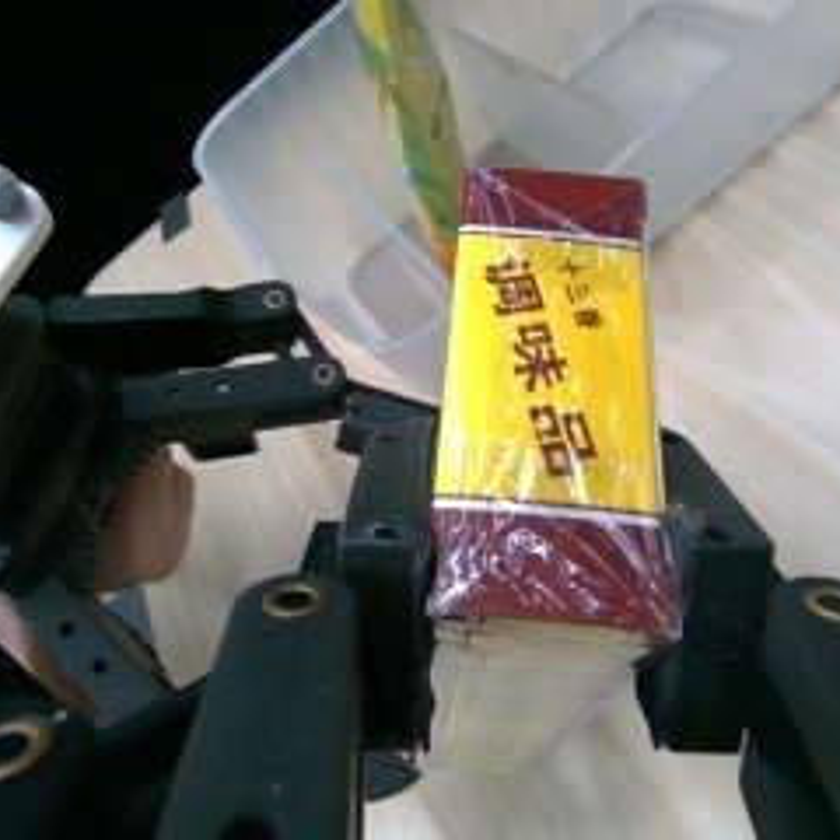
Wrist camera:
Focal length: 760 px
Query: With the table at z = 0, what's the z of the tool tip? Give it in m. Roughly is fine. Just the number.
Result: 0.12
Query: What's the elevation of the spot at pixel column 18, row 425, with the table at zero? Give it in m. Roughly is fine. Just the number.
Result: 0.14
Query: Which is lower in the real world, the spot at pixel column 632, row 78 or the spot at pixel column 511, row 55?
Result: spot at pixel column 632, row 78
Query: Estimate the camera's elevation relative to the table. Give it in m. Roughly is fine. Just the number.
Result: 0.21
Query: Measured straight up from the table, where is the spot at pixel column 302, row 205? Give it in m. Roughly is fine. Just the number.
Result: 0.04
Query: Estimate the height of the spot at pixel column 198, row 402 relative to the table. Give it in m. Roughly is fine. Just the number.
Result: 0.11
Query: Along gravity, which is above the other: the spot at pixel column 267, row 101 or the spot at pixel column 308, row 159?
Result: spot at pixel column 267, row 101
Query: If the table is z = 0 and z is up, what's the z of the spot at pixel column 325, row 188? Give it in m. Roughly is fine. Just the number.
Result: 0.04
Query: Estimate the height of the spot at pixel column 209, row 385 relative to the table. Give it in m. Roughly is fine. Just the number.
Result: 0.11
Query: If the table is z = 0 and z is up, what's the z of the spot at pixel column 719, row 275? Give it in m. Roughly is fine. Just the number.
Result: 0.00
